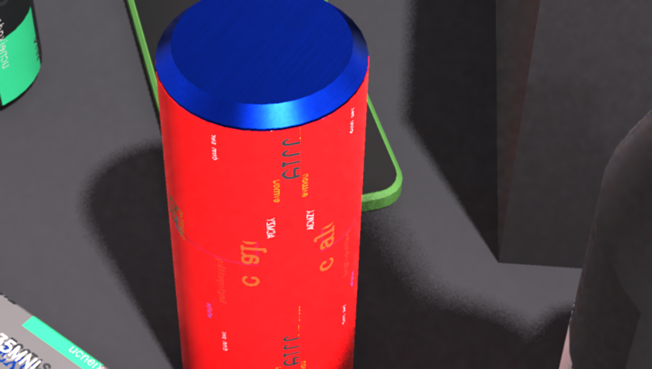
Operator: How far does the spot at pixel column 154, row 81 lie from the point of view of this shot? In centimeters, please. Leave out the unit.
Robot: 53.1
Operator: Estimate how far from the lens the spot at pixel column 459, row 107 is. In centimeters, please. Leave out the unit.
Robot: 53.5
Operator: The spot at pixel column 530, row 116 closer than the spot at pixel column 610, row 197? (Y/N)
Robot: N
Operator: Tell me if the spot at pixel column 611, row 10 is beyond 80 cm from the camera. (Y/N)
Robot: N
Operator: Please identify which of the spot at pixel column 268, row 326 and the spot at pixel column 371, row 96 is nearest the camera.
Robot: spot at pixel column 268, row 326
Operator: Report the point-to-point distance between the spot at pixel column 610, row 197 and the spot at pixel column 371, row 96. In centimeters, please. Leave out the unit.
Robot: 29.9
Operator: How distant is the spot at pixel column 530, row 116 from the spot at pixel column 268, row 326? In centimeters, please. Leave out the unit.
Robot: 10.5
